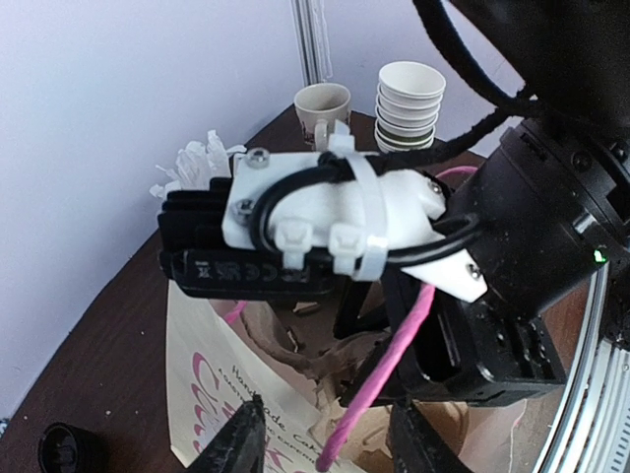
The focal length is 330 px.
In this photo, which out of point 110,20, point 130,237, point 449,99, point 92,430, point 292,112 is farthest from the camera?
point 292,112

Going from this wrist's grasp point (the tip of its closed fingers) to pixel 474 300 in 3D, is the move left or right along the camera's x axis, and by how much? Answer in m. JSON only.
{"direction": "right", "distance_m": 0.045}

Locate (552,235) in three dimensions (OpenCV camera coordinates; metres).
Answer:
(0.065, -0.003, 0.079)

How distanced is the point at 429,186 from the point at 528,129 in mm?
40

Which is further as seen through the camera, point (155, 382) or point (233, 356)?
point (155, 382)

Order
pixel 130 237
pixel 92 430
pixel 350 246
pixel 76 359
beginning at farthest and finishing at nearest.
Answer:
pixel 130 237 > pixel 76 359 > pixel 92 430 > pixel 350 246

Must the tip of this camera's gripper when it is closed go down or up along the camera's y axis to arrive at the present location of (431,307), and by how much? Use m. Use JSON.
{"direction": "up", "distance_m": 0.033}

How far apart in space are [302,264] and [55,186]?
0.493 m

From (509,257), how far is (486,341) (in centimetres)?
2.6

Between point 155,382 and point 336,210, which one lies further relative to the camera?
point 155,382

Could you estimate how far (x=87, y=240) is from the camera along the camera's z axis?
0.448 meters

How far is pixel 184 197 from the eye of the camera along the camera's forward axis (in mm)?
85

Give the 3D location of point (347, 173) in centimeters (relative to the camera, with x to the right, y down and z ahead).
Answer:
(0.6, -1.8, 8.0)

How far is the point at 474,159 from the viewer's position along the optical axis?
1.897ft

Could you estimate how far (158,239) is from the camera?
0.546 metres

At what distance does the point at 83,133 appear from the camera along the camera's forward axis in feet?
1.226

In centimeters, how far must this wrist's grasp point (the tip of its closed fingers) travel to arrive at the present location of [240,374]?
6.8

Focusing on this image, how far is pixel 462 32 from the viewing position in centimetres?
47.0

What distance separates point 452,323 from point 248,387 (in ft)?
0.334

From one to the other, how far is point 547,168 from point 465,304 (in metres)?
0.046

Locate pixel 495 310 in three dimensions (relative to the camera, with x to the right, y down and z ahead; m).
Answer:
(0.055, 0.021, 0.096)

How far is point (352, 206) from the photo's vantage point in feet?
0.243

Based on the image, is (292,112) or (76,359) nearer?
(76,359)

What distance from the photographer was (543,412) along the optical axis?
1.074 feet

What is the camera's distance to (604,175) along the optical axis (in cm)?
6.6

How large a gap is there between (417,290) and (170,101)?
1.760 feet

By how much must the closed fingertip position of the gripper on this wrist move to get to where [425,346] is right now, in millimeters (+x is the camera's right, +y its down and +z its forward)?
(30, -21, 3)
